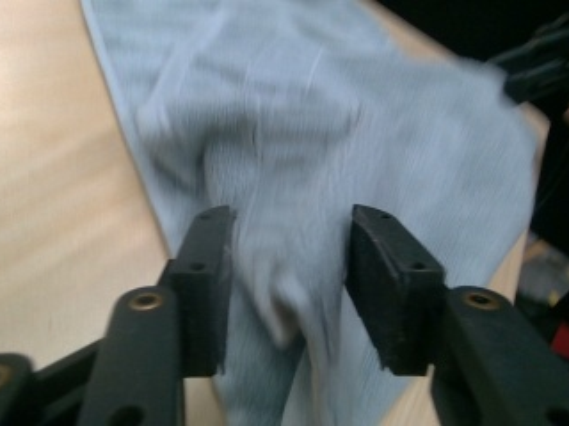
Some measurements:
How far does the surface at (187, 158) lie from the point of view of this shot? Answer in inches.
7 inches
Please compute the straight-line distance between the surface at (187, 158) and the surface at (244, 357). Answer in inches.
4 inches
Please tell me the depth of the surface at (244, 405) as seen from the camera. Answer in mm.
133 millimetres
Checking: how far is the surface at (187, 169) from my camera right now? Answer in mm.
189 millimetres
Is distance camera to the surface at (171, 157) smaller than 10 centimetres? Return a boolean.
false
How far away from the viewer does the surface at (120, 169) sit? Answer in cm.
19 centimetres
